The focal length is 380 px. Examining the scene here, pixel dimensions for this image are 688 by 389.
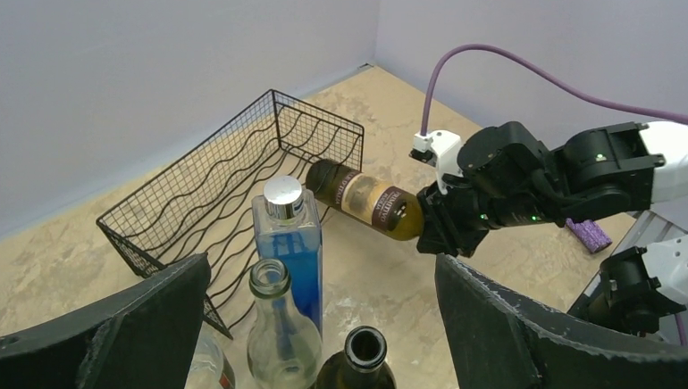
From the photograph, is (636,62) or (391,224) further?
(636,62)

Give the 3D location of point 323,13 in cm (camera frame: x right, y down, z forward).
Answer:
(-4.6, -41.3, 87.7)

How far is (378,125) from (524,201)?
0.526m

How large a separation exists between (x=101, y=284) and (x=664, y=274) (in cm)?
77.7

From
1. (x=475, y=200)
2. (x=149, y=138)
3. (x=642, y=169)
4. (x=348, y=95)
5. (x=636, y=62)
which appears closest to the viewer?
(x=642, y=169)

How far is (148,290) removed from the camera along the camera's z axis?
0.331 ft

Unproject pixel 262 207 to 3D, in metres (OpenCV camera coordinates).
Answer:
(-0.074, 0.012, 0.349)

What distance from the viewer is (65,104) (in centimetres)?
61.7

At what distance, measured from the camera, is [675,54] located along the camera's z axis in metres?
0.589

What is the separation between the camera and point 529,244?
67.9 cm

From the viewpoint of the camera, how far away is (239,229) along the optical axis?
2.204ft

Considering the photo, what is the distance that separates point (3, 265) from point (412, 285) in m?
0.662

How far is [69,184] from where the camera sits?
27.29 inches

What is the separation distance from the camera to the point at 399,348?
54.9 centimetres

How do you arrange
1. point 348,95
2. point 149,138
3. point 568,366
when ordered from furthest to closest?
point 348,95 → point 149,138 → point 568,366

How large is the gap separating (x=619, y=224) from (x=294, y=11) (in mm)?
775

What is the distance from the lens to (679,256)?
44.9cm

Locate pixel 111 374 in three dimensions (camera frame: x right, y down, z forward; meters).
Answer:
(-0.050, 0.038, 0.081)

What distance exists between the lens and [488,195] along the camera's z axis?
42.1 cm

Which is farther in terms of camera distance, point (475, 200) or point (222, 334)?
point (222, 334)

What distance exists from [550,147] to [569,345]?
0.861 m

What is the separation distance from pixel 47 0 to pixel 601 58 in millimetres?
873
